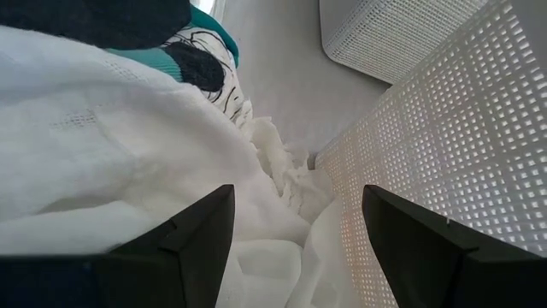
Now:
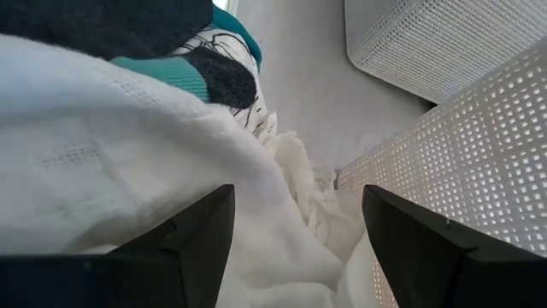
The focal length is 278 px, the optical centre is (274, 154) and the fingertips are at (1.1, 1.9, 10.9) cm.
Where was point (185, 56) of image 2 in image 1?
[163, 48]
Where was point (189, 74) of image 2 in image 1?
[165, 61]
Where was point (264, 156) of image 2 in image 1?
[232, 129]
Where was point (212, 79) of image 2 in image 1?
[184, 65]
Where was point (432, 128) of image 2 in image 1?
[386, 106]
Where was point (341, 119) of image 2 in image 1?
[317, 107]
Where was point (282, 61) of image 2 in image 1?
[260, 55]
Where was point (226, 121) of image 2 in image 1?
[196, 95]
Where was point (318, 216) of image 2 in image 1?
[292, 189]
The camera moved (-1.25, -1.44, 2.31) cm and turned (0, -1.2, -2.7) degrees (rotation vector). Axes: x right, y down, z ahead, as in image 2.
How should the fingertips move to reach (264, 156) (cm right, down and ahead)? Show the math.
Same point in image 1: (232, 129)
Lens distortion: small
Without the rotation = (232, 129) rotated by (0, 1.2, 2.7) degrees = (239, 127)
Shift in y = 127 - 156 = -29 px
Pixels from centre = 127 - 154 = -27 px
Depth = (focal length * move down - pixels from centre * move ahead) / shift = (278 * (-1.44) - (-27) * 2.31) / (-29) = (-400.32 - (-62.37)) / (-29) = -337.95 / (-29) = 11.7 cm
Right of the camera = (x - centre x) * depth / focal length = (264 - 274) * 11.7 / 278 = -0.4 cm
Down from the camera = (y - centre y) * depth / focal length = (156 - 154) * 11.7 / 278 = 0.1 cm
From the fingertips = (right, down, depth) - fingertips = (-0.4, 0.1, 11.7) - (1.1, 1.9, 10.9) = (-1.5, -1.8, 0.8) cm
Would closing now pinch that exact spot? maybe
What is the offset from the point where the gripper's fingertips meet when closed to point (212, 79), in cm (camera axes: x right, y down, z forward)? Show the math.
Same point in image 1: (184, 65)
Lens distortion: small
Without the rotation = (184, 65) rotated by (0, 1.2, 2.7) degrees = (195, 62)
Shift in x = 195 - 212 = -17 px
Pixels from centre = 195 - 274 = -79 px
Depth = (focal length * move right - pixels from centre * move ahead) / shift = (278 * (-1.25) - (-79) * 2.31) / (-17) = (-347.5 - (-182.49)) / (-17) = -165.01 / (-17) = 9.7 cm
Right of the camera = (x - centre x) * depth / focal length = (212 - 274) * 9.7 / 278 = -2.2 cm
Down from the camera = (y - centre y) * depth / focal length = (79 - 154) * 9.7 / 278 = -2.6 cm
From the fingertips = (right, down, depth) - fingertips = (-2.2, -2.6, 9.7) - (1.1, 1.9, 10.9) = (-3.3, -4.5, -1.2) cm
Would closing now pinch that exact spot? no
